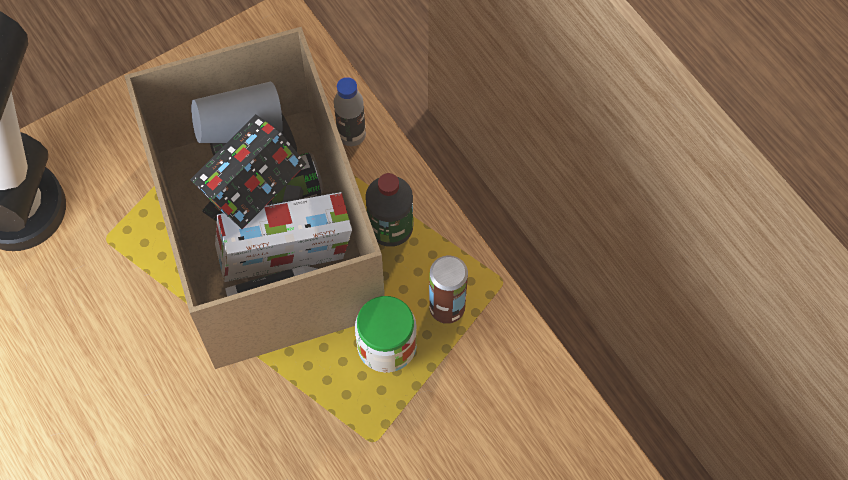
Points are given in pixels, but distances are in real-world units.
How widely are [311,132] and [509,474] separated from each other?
0.622 metres

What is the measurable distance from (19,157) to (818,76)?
1.827 meters

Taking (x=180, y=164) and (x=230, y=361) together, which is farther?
(x=180, y=164)

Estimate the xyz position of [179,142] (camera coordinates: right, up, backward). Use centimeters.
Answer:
(-38.2, 15.2, -196.1)

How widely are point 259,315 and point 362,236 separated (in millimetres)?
187

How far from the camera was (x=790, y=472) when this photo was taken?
2097mm

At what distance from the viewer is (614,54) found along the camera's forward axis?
1.858m

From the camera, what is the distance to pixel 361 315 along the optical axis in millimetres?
1752

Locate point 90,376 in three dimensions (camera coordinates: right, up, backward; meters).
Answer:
(-0.482, -0.197, -1.816)

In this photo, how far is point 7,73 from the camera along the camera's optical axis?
153.2 cm

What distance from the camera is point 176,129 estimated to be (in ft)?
6.318

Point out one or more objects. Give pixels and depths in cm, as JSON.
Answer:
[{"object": "bottle", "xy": [390, 209], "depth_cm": 180.6}, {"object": "box", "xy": [249, 171], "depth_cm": 168.4}]

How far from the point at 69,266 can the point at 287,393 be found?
39.1 centimetres

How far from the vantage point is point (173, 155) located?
6.448ft

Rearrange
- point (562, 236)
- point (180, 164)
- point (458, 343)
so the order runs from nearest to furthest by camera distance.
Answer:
point (458, 343) → point (180, 164) → point (562, 236)

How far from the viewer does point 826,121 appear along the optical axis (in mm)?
2778

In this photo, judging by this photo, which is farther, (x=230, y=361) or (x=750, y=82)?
(x=750, y=82)

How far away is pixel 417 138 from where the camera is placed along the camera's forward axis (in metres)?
2.758
